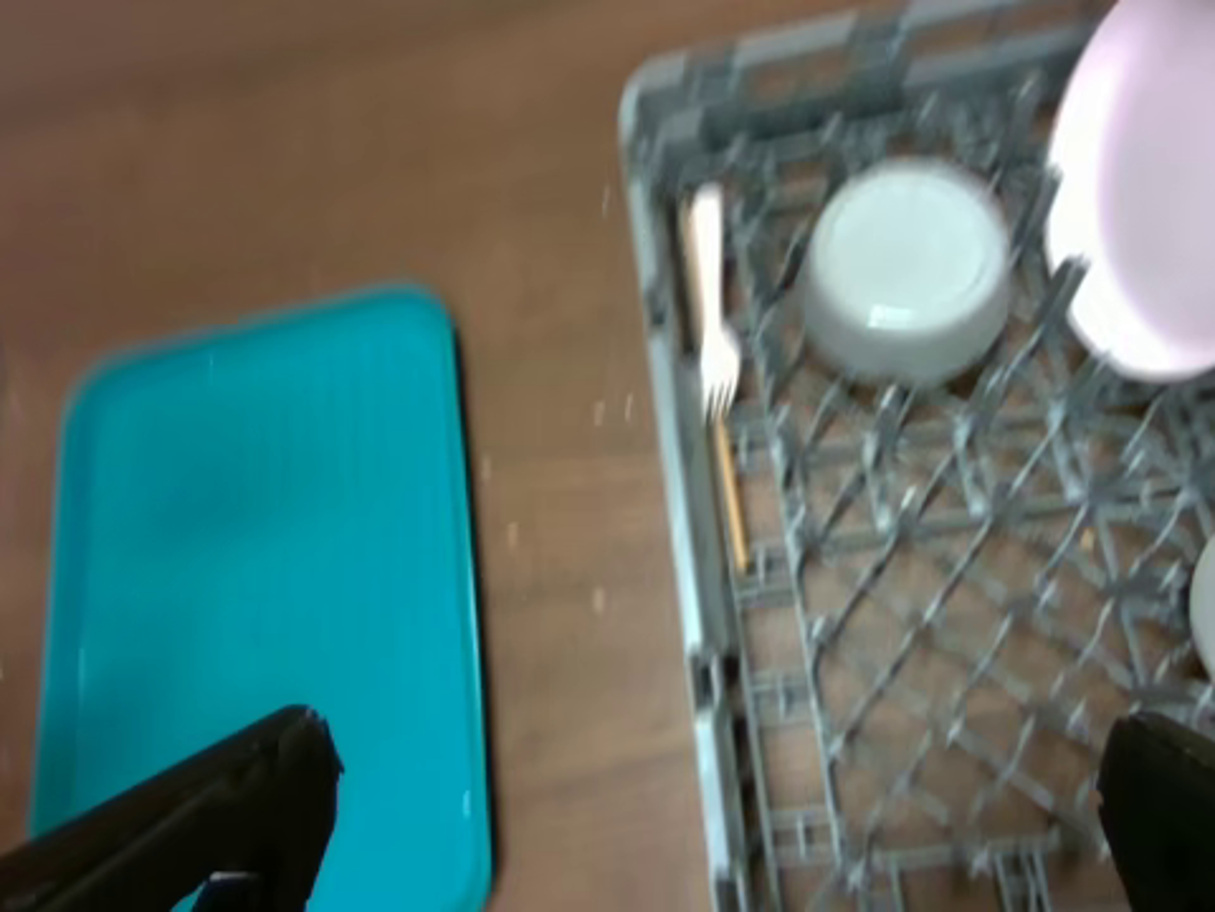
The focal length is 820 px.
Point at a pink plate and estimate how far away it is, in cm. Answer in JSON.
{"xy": [1211, 143], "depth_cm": 36.6}
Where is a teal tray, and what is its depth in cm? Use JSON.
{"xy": [264, 586], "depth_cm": 53.9}
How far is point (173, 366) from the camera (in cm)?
59.9
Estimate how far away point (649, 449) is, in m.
0.517
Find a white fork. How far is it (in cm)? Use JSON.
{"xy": [720, 350], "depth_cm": 48.2}
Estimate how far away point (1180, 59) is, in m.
0.372
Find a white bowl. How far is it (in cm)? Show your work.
Pixel: (902, 282)
Opposite edges: (893, 379), (915, 160)
Span in pixels = sqrt((915 - 893)**2 + (379 - 160)**2) = 220 px
True span ~ 11.4 cm
Distance = focal length * true span / span in pixels = 820 * 11.4 / 220 = 42.5 cm
